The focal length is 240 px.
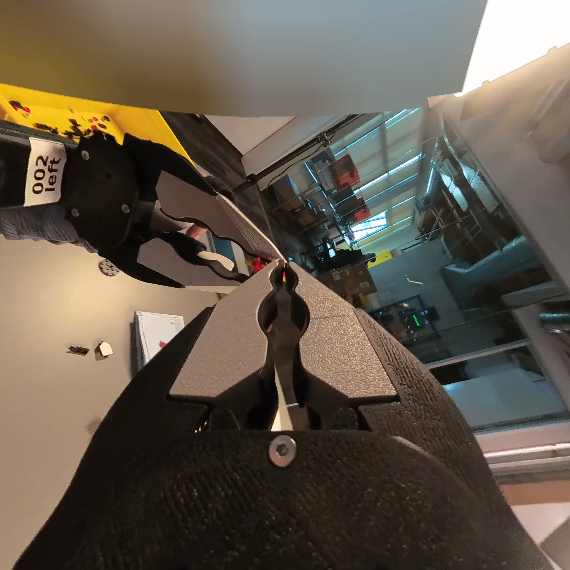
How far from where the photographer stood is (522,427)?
119.36 inches

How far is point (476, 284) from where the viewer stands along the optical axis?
14.565 feet

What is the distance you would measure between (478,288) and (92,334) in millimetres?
5538

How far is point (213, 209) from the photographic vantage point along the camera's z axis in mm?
155

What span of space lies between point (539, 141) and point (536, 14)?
2.54 metres

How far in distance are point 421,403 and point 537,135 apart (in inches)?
134.04

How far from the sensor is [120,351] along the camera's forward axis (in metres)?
0.38

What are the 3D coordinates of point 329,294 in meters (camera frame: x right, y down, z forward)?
(0.019, 0.004, 0.105)

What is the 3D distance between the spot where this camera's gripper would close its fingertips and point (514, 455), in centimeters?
491.6

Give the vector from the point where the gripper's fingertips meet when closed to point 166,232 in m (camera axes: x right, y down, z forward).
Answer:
(-0.088, -0.025, 0.025)

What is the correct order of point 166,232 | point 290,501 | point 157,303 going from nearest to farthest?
1. point 290,501
2. point 166,232
3. point 157,303

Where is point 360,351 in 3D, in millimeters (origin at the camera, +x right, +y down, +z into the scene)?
(25, 22, 77)

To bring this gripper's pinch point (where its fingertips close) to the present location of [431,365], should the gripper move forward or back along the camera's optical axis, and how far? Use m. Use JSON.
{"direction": "forward", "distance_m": 3.396}

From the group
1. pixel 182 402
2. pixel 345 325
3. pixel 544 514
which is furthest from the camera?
pixel 544 514

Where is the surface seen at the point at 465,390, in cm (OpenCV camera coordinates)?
(295.7, 172.3, 391.4)

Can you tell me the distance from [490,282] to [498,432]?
7.693ft

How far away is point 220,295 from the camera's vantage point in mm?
654

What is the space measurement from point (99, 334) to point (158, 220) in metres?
0.29

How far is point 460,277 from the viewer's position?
4791 mm

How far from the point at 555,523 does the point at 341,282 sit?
380.0 centimetres

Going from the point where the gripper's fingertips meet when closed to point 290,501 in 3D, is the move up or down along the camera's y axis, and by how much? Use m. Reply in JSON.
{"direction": "down", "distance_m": 0.053}

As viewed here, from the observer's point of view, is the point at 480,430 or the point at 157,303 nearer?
the point at 157,303

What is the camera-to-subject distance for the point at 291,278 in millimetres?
121

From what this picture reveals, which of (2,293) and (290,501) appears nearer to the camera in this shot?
(290,501)

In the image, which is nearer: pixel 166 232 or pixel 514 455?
pixel 166 232

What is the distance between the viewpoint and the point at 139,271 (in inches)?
6.93

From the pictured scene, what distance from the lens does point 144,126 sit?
569 mm
